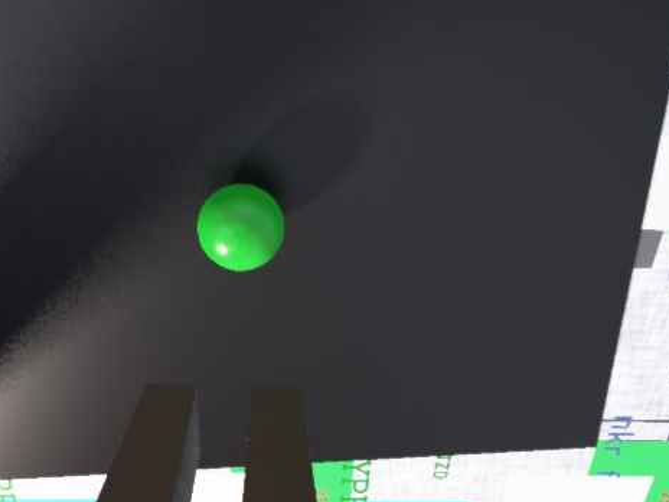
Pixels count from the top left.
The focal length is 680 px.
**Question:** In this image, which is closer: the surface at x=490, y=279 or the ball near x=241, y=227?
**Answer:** The ball near x=241, y=227.

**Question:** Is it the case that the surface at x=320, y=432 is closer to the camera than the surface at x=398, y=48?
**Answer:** No.

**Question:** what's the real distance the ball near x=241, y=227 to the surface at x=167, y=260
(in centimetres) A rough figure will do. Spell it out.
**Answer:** Seven centimetres.

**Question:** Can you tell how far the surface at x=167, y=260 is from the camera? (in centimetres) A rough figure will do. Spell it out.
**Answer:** Thirty-four centimetres.

